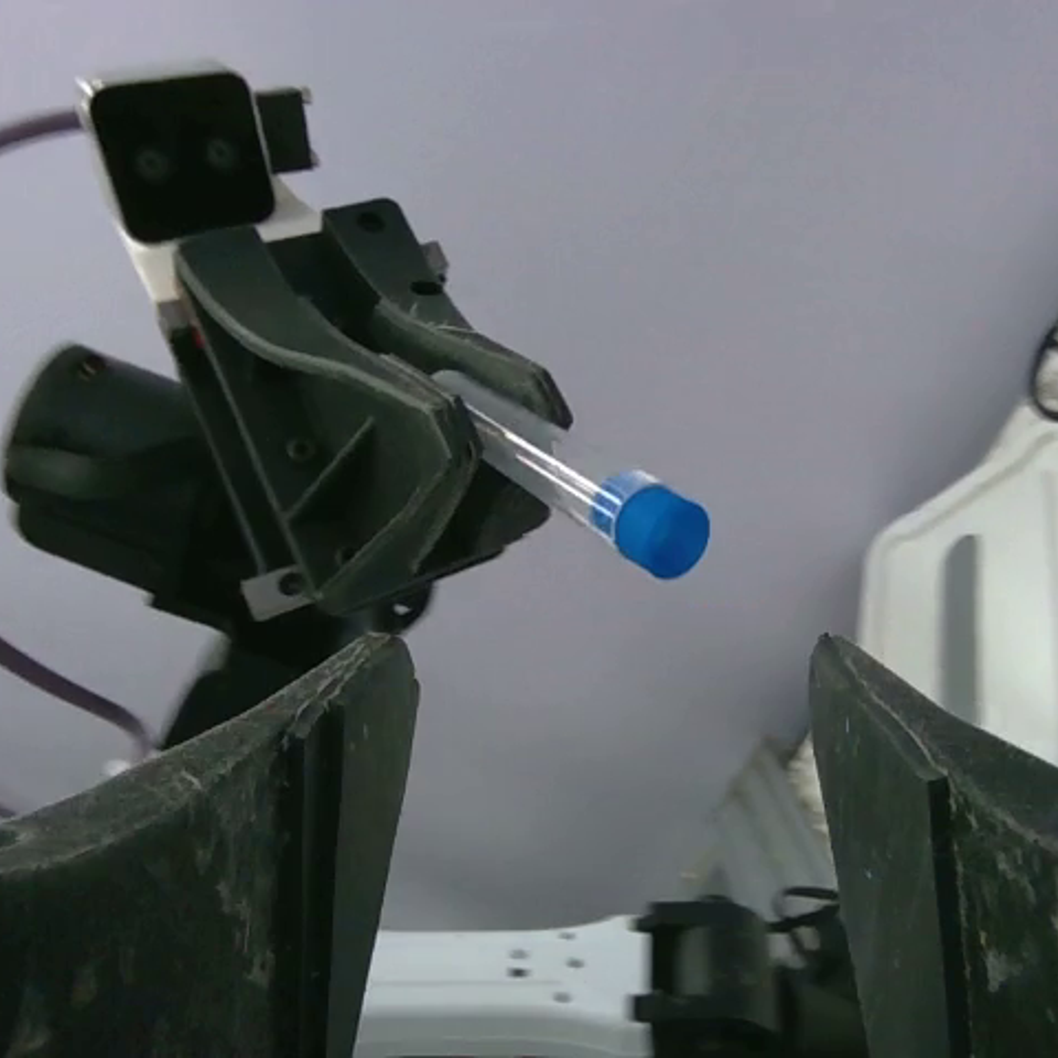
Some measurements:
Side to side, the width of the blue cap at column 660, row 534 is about 1.4cm.
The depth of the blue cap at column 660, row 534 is 14.2cm.
